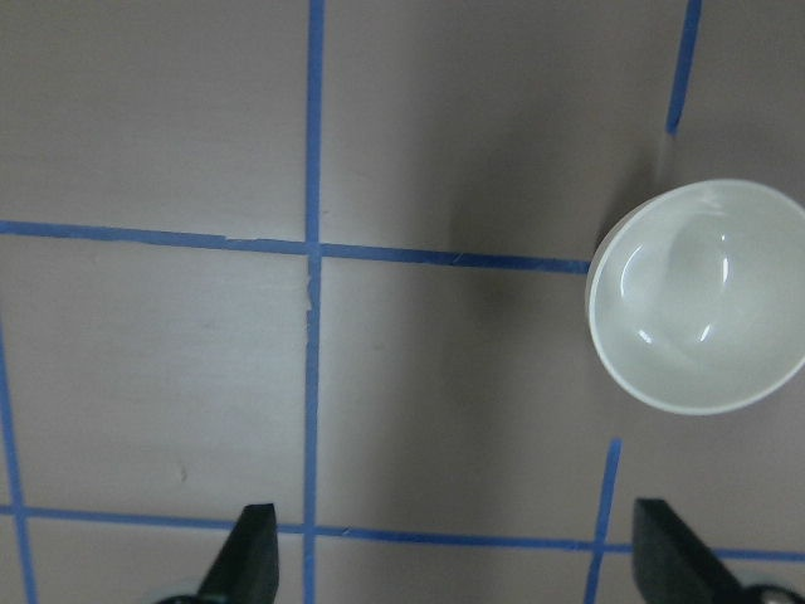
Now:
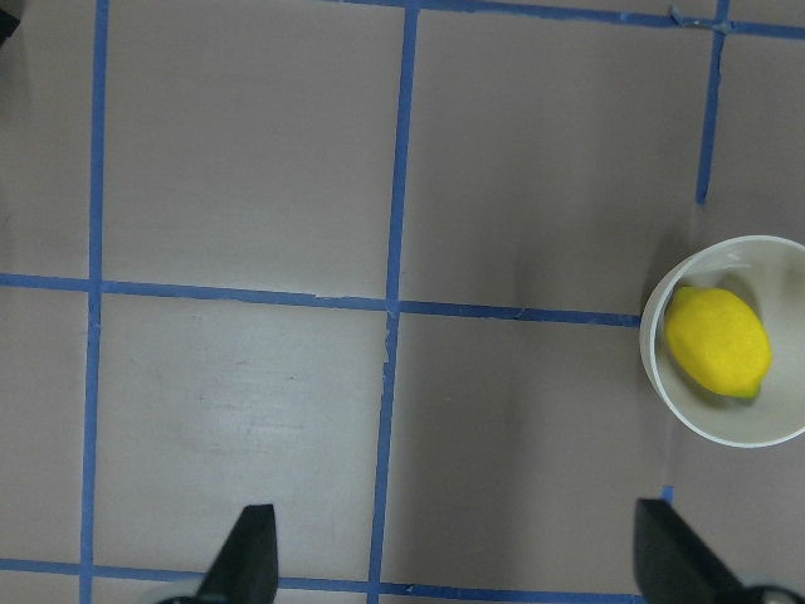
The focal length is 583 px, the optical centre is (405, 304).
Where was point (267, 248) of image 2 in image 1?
[167, 183]
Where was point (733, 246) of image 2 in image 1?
[698, 191]
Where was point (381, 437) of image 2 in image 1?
[307, 387]
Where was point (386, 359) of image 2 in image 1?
[309, 306]
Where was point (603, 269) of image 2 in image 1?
[553, 209]
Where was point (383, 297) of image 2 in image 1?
[301, 239]
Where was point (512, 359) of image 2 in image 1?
[448, 308]
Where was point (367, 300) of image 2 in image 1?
[284, 242]
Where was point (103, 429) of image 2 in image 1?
[14, 377]
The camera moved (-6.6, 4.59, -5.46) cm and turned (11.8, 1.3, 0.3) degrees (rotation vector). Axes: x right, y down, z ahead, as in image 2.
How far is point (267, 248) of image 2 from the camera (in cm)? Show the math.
Same point in image 1: (167, 183)
Lens distortion: small
Without the rotation = (167, 183) rotated by (-11.8, -1.3, -0.3) degrees = (156, 305)
Disparity in x = 156 - 267 = -111 px
Pixels from centre = 156 - 405 = -249 px
Depth = (focal length * move right - pixels from centre * move ahead) / disparity = (583 * (-6.6) - (-249) * (-5.46)) / (-111) = (-3847.8 - 1359.54) / (-111) = -5207.34 / (-111) = 46.9 cm
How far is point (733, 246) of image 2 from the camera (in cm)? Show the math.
Same point in image 1: (698, 191)
Lens distortion: small
Without the rotation = (698, 191) rotated by (-11.8, -1.3, -0.3) degrees = (676, 312)
Disparity in y = 312 - 246 = 66 px
Pixels from centre = 312 - 304 = 8 px
Depth = (focal length * move down - pixels from centre * move ahead) / disparity = (583 * 4.59 - 8 * (-5.46)) / 66 = (2675.97 - (-43.68)) / 66 = 2719.65 / 66 = 41.2 cm
